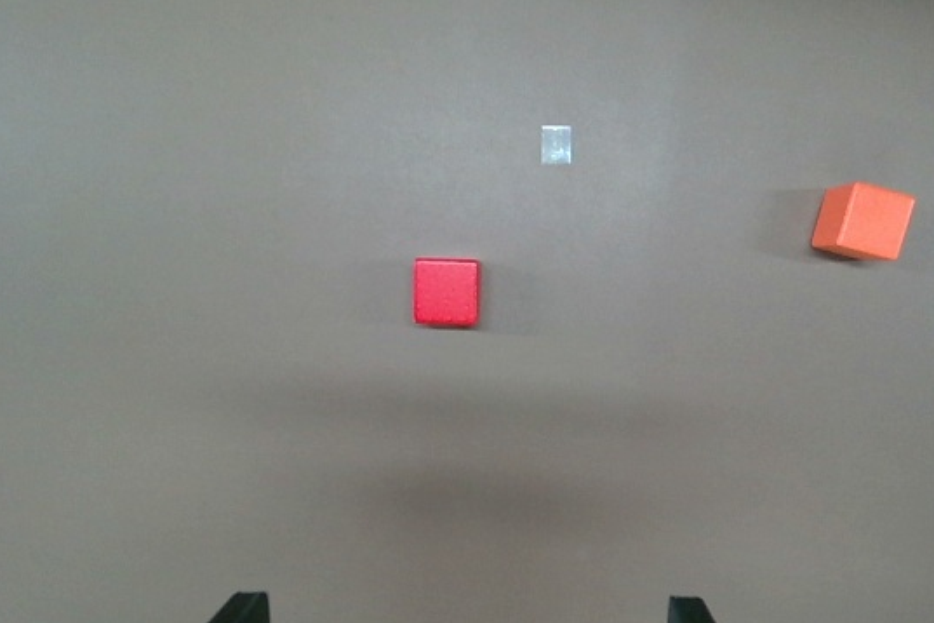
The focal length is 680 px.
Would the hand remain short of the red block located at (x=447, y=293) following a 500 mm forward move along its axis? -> Nope
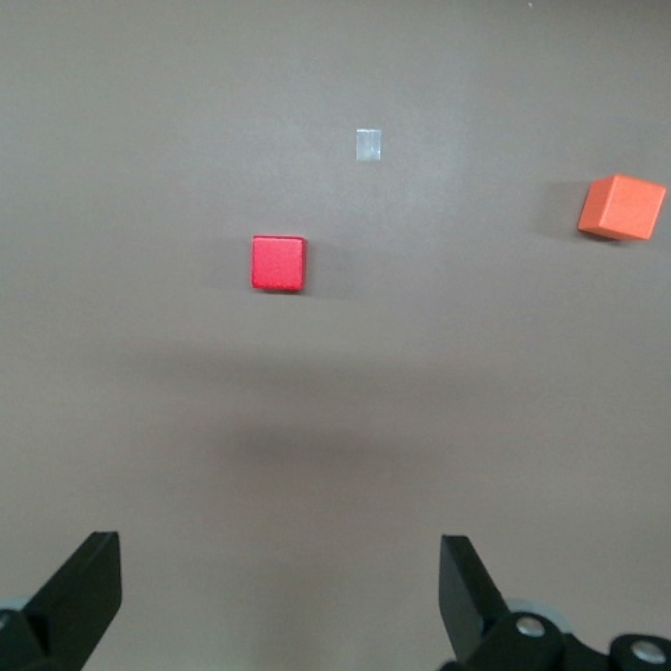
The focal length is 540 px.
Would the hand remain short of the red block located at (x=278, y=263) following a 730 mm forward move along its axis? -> Nope
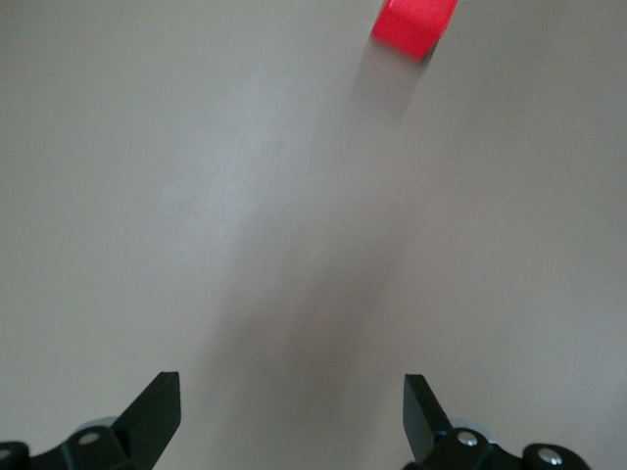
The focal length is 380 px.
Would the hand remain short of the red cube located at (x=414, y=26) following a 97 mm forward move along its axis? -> Yep
